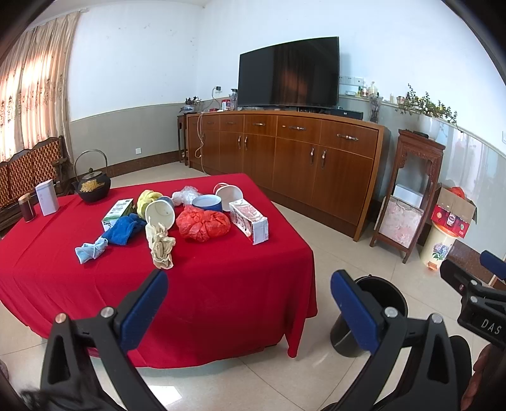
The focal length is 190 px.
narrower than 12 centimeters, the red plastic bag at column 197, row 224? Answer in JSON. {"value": true}
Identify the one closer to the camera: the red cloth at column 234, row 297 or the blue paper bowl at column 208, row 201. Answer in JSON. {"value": "red cloth"}
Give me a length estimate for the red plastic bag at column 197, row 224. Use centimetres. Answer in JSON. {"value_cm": 11.0}
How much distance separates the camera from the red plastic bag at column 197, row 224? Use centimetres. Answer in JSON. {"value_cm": 36.8}
